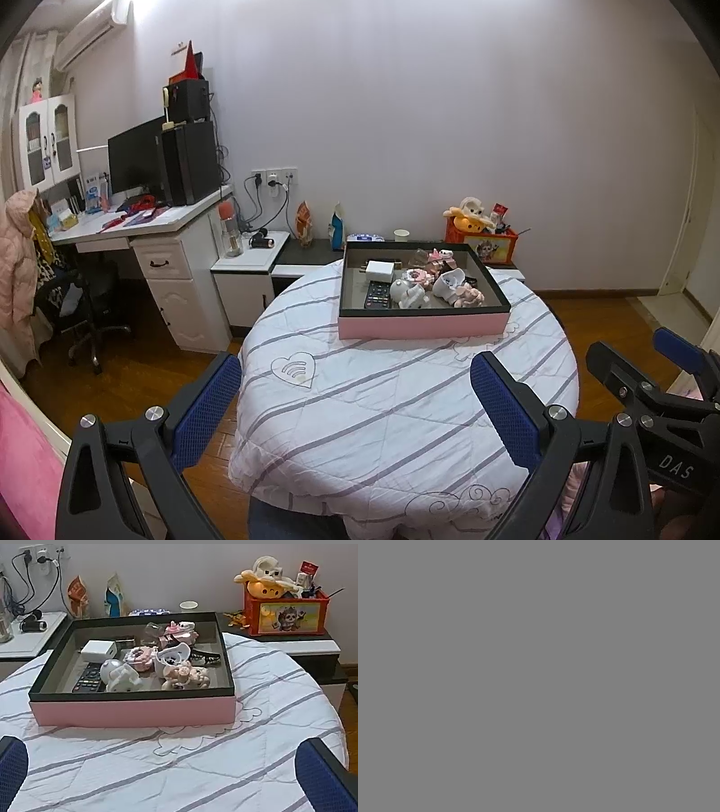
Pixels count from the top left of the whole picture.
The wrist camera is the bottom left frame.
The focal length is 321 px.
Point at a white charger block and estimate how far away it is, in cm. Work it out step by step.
Location: (98, 651)
Endpoints: (81, 650), (116, 652)
Size in the image = sqrt((116 - 81)^2 + (652 - 650)^2) = 35 px
Physical size ≈ 6.0 cm
Distance = focal length * physical size / size in the image = 321 * 6.0 / 35 = 55.0 cm
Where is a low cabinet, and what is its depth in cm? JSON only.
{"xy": [20, 642], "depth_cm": 127.9}
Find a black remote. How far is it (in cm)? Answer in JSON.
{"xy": [90, 681], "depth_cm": 50.1}
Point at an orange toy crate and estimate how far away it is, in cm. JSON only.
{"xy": [285, 611], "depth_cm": 117.0}
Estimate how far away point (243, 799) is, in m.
0.307
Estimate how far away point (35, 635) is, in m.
1.316
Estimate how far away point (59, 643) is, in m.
0.542
